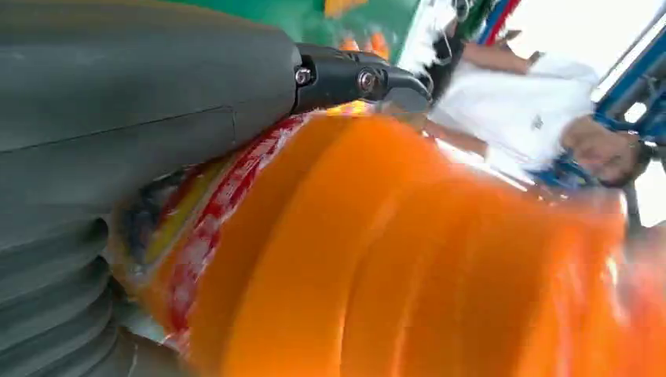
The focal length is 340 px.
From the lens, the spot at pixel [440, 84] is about 0.978 metres away.
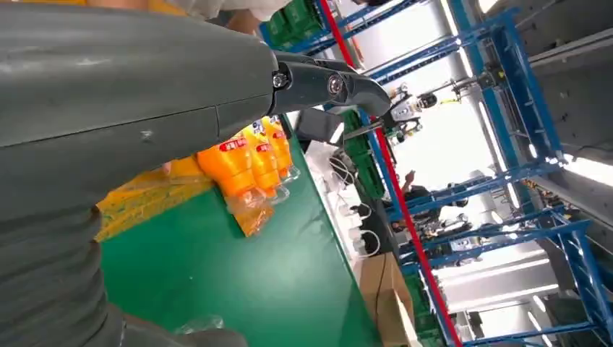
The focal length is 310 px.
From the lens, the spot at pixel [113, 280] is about 0.291 metres away.
